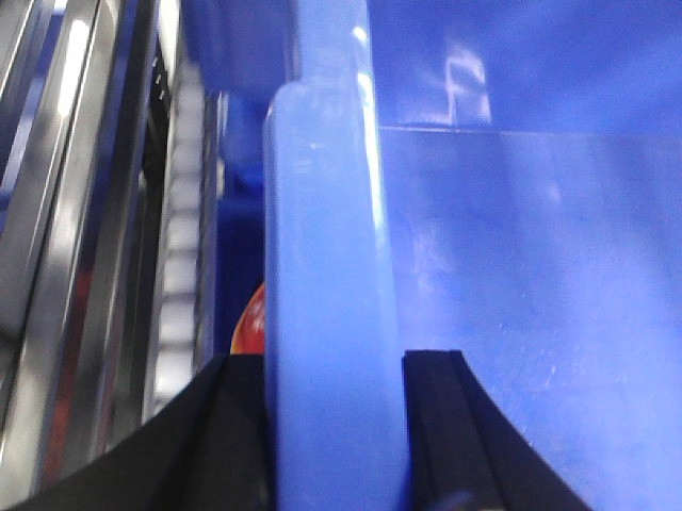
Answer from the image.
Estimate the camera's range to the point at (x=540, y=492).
Estimated at 6.8 cm.
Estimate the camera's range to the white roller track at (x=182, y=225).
Estimated at 42.7 cm.
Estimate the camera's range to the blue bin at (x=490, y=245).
Estimated at 29.4 cm.
